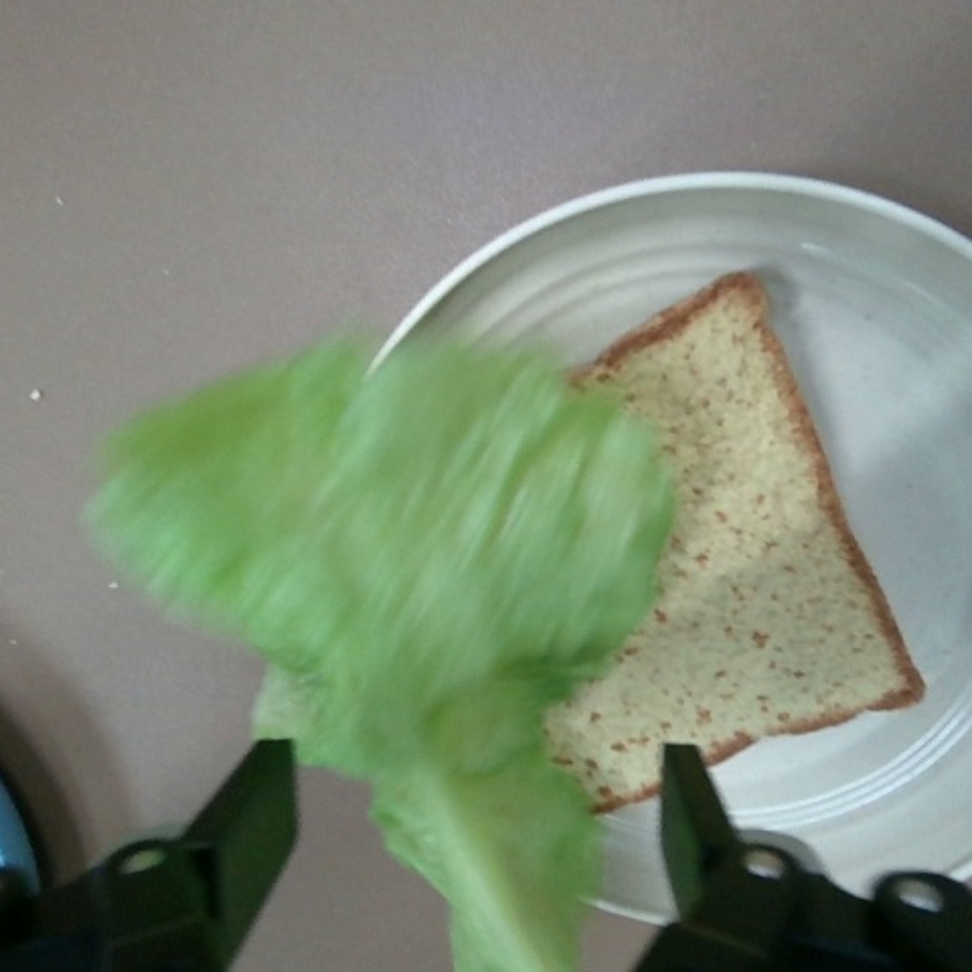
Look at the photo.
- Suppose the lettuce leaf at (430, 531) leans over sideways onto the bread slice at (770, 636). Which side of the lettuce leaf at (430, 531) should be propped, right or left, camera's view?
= right
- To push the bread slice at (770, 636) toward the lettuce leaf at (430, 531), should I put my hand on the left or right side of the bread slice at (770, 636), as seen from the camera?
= right
